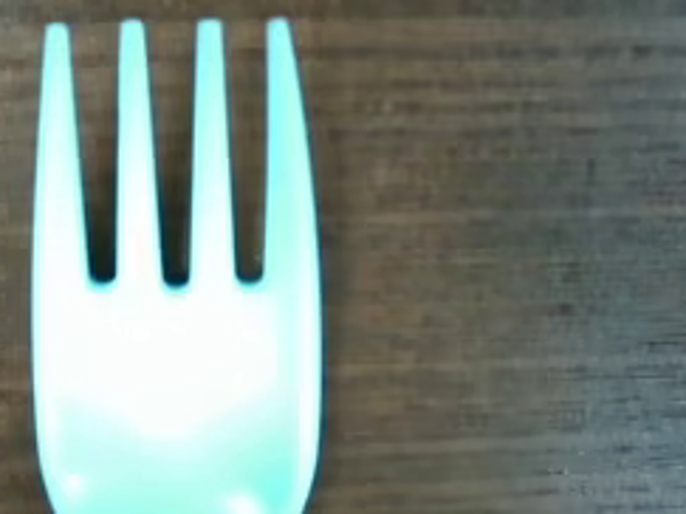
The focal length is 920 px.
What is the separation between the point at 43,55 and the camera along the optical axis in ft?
0.237

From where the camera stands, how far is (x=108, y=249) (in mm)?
76

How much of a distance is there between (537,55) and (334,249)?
0.077 feet

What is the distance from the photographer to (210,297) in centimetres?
7.7

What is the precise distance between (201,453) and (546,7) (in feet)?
0.155

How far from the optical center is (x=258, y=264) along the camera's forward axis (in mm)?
79

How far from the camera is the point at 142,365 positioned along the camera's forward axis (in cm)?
7.6

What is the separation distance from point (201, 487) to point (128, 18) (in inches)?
1.57

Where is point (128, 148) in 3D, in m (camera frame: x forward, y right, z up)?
(0.074, -0.018, 0.009)

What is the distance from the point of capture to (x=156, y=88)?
0.075 m

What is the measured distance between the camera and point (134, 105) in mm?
74

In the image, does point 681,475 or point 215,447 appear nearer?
point 215,447

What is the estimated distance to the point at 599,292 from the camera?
0.299ft

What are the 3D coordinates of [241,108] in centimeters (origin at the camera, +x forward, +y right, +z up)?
(7.6, -0.9, 1.2)

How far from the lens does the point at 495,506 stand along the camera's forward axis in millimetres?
98

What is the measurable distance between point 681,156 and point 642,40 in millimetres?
11

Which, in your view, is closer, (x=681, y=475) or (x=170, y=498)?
(x=170, y=498)

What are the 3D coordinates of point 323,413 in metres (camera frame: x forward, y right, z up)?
(0.089, -0.002, -0.015)

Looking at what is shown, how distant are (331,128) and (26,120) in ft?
0.084

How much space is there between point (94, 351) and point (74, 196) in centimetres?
1.3

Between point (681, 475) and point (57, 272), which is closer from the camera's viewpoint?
point (57, 272)
